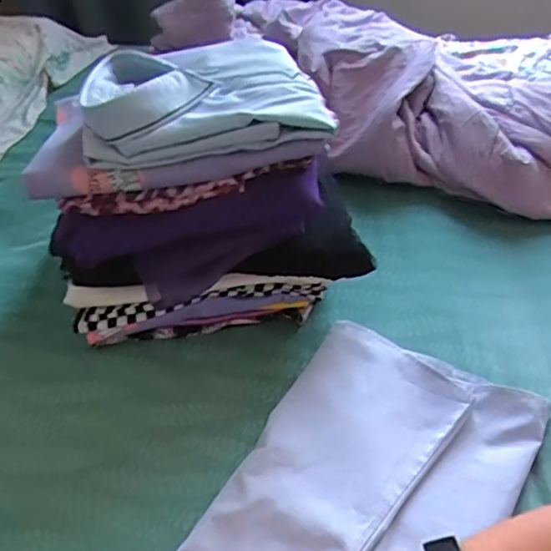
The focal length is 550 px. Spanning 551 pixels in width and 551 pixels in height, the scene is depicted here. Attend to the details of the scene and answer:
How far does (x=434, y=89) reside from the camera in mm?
828

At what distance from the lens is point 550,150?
72.2cm

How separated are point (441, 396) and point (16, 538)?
0.395m

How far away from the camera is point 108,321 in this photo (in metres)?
0.585

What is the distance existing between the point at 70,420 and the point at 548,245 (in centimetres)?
59.7

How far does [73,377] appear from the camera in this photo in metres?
0.579

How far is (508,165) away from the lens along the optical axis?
0.725 metres

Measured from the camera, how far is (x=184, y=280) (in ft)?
1.838

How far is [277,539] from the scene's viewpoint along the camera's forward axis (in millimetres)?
433

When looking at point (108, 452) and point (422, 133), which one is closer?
point (108, 452)

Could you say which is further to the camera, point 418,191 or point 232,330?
point 418,191

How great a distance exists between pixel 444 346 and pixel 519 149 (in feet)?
1.021

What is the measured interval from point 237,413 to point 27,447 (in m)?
0.201

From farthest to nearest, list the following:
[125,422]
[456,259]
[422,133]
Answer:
[422,133] → [456,259] → [125,422]

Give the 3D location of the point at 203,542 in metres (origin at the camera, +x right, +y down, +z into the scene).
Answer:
(-0.058, 0.213, 0.437)

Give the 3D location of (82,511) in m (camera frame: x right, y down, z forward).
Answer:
(-0.168, 0.205, 0.476)

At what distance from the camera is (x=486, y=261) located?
678 mm

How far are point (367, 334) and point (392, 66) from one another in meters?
0.472

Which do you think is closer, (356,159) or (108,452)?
(108,452)

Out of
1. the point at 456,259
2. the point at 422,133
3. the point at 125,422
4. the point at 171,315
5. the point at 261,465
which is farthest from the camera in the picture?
the point at 422,133

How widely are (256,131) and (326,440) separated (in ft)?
0.933

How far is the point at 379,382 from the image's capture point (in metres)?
0.534

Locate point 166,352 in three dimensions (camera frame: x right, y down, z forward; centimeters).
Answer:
(-11.9, 8.4, 59.8)
